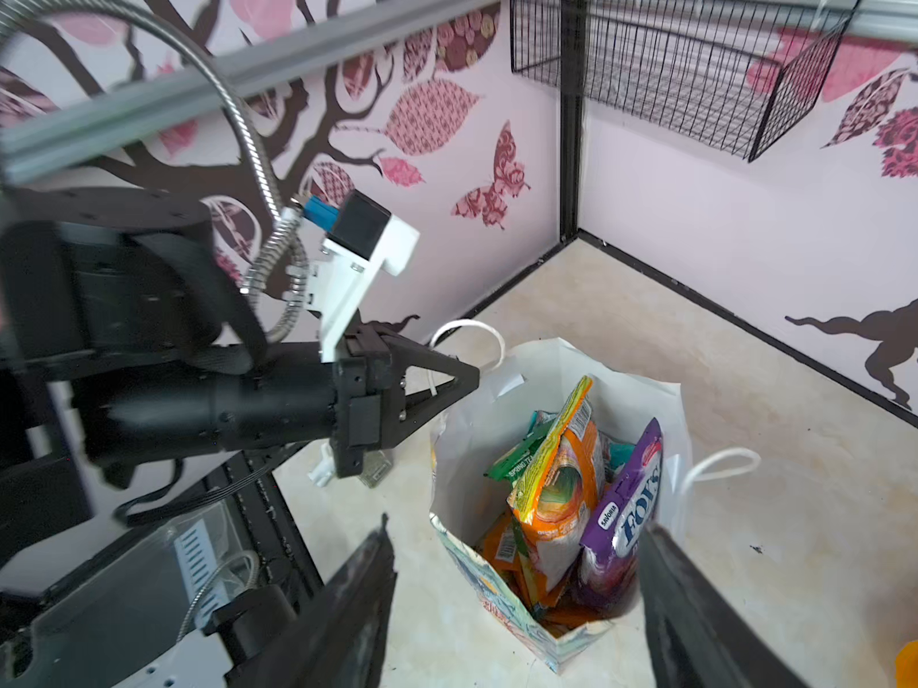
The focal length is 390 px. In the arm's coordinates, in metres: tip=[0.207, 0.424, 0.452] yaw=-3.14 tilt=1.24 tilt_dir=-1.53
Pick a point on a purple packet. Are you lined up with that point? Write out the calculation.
Purple packet: at (626, 505)
Going straight down, the gripper lands at: (553, 682)
Gap right in the picture ≈ 0.072 m
Gap up in the picture ≈ 0.091 m
Picture right, in the arm's axes = (cos(yaw), sin(yaw)) = (cos(-3.14), sin(-3.14)) = (-1.000, -0.002)
Picture up, in the arm's axes = (-sin(yaw), cos(yaw)) = (0.002, -1.000)
Move = gap right · picture right + gap up · picture up = 0.072 · (-1.000, -0.002) + 0.091 · (0.002, -1.000) = (-0.072, -0.091) m
Goal = tip + move = (0.207, 0.424) + (-0.072, -0.091) = (0.135, 0.333) m
Length of the move = √((-0.072)² + (-0.091)²) = 0.116 m
Lined up (within 0.02 m)? 0.116 ≥ 0.02, so no
